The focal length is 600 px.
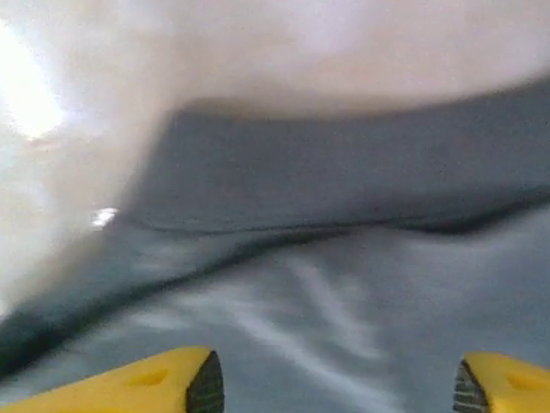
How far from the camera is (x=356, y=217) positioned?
0.135 m

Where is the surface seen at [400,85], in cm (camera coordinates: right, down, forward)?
(2.7, -2.6, 12.3)

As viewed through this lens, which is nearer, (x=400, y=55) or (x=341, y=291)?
(x=400, y=55)

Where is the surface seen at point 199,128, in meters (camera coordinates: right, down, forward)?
(-0.016, -0.016, 0.126)

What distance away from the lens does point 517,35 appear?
0.118 meters

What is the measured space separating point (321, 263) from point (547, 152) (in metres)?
0.058

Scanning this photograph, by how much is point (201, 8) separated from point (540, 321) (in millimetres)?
108

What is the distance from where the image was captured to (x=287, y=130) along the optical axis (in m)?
0.126

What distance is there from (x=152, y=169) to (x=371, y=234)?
0.050 m

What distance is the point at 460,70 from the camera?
121mm

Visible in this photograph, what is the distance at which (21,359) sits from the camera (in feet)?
0.480

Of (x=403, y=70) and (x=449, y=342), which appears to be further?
(x=449, y=342)

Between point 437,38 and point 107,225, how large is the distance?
0.082 metres

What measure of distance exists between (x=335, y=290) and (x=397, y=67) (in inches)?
2.11

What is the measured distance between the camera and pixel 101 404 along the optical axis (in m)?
0.076

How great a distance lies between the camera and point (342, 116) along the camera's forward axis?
0.125 m

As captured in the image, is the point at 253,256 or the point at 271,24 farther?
the point at 253,256

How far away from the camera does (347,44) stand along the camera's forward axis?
11.9cm

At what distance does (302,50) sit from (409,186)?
39 mm

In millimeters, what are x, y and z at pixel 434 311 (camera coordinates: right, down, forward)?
(39, 25, 142)

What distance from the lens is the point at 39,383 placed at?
0.144 meters
